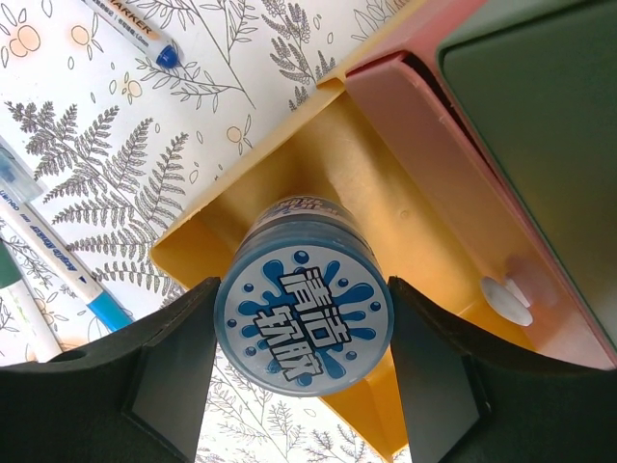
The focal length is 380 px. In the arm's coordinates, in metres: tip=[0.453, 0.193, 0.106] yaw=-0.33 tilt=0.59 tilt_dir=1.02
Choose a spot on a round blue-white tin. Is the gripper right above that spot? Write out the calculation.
Round blue-white tin: pixel (305, 315)
Going straight down, the gripper lands at: (305, 284)
Gap right in the image ≈ -0.003 m
Gap up in the image ≈ -0.002 m
Image right, in the arm's axes = (cos(yaw), sin(yaw)) = (cos(-0.33), sin(-0.33)) = (0.946, -0.324)
Image up, in the arm's axes = (-sin(yaw), cos(yaw)) = (0.324, 0.946)
Move = gap right × image right + gap up × image up = -0.003 × (0.946, -0.324) + (-0.002) × (0.324, 0.946) = (-0.003, -0.001) m
Goal = tip + move = (0.453, 0.193) + (-0.003, -0.001) = (0.450, 0.192) m
Distance to move = √((-0.003)² + (-0.001)²) = 0.003 m
Lined up (within 0.02 m)? 0.003 < 0.02, so yes
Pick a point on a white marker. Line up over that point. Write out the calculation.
White marker: pixel (147, 38)
Going straight down, the gripper lands at: (305, 284)
Gap right in the image ≈ -0.067 m
Gap up in the image ≈ 0.101 m
Image right, in the arm's axes = (cos(yaw), sin(yaw)) = (cos(-0.33), sin(-0.33)) = (0.946, -0.324)
Image up, in the arm's axes = (-sin(yaw), cos(yaw)) = (0.324, 0.946)
Move = gap right × image right + gap up × image up = -0.067 × (0.946, -0.324) + 0.101 × (0.324, 0.946) = (-0.031, 0.117) m
Goal = tip + move = (0.453, 0.193) + (-0.031, 0.117) = (0.422, 0.310) m
Distance to move = √((-0.031)² + 0.117²) = 0.121 m
Lined up before the move (within 0.02 m)? 0.121 ≥ 0.02, so no
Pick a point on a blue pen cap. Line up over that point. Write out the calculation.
Blue pen cap: pixel (15, 178)
Going straight down, the gripper lands at: (305, 284)
Gap right in the image ≈ -0.144 m
Gap up in the image ≈ 0.032 m
Image right, in the arm's axes = (cos(yaw), sin(yaw)) = (cos(-0.33), sin(-0.33)) = (0.946, -0.324)
Image up, in the arm's axes = (-sin(yaw), cos(yaw)) = (0.324, 0.946)
Move = gap right × image right + gap up × image up = -0.144 × (0.946, -0.324) + 0.032 × (0.324, 0.946) = (-0.126, 0.077) m
Goal = tip + move = (0.453, 0.193) + (-0.126, 0.077) = (0.327, 0.270) m
Distance to move = √((-0.126)² + 0.077²) = 0.148 m
Lined up before the move (within 0.02 m)? 0.148 ≥ 0.02, so no
